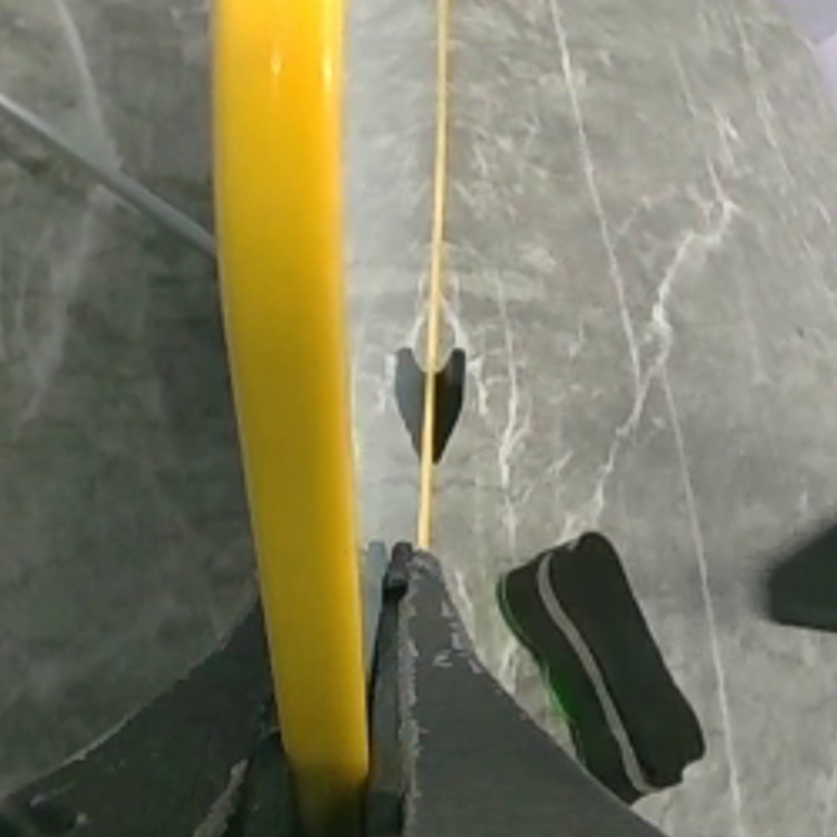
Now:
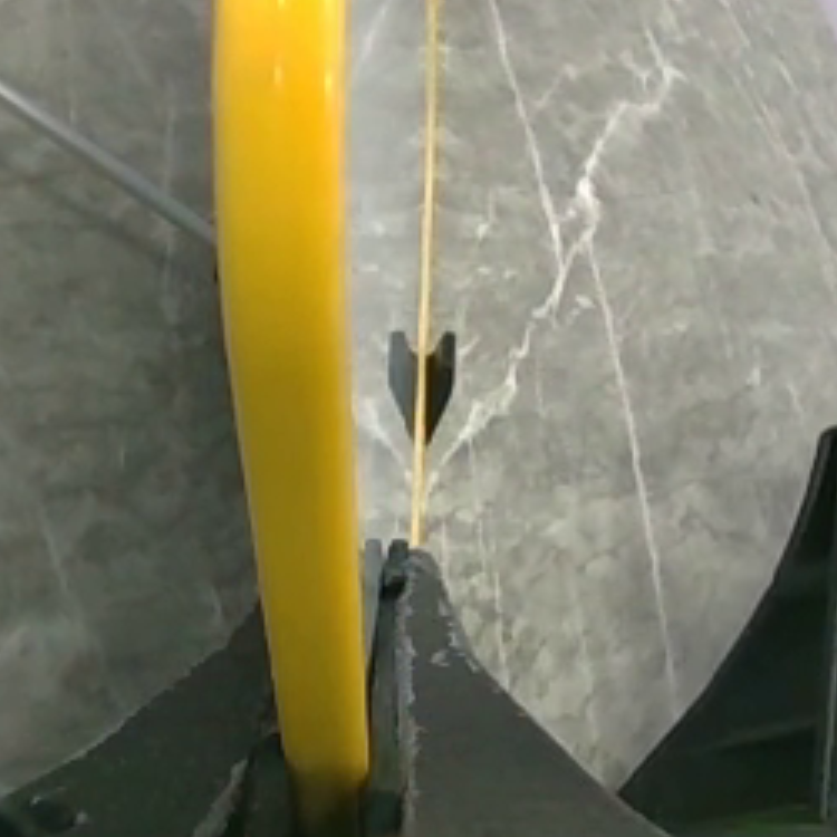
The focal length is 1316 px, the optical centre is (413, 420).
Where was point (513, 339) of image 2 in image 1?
[601, 455]
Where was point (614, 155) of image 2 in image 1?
[682, 283]
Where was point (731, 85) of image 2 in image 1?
[779, 221]
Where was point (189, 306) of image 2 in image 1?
hidden
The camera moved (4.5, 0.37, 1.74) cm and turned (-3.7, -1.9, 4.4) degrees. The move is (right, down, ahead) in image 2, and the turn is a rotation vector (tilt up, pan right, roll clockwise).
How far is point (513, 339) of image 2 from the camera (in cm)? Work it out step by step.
Match in image 1: (601, 455)
Lens distortion: small
With the camera's turn undone = (601, 455) rotated by (3.7, 1.9, -4.4) degrees = (645, 354)
Parallax in x = 645 − 513 = 132 px
Pixels from centre = 645 − 413 = 232 px
Depth = (focal length × move right − pixels from centre × move ahead) ÷ parallax = (1316 × 4.5 − 232 × 1.74) ÷ 132 = (5922 − 403.68) ÷ 132 = 5518.32 ÷ 132 = 41.8 cm
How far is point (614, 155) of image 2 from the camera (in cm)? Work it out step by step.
Match in image 1: (682, 283)
Lens distortion: small
With the camera's turn undone = (682, 283) rotated by (3.7, 1.9, -4.4) degrees = (716, 173)
Parallax in x = 716 − 614 = 102 px
Pixels from centre = 716 − 413 = 303 px
Depth = (focal length × move right − pixels from centre × move ahead) ÷ parallax = (1316 × 4.5 − 303 × 1.74) ÷ 102 = (5922 − 527.22) ÷ 102 = 5394.78 ÷ 102 = 52.9 cm
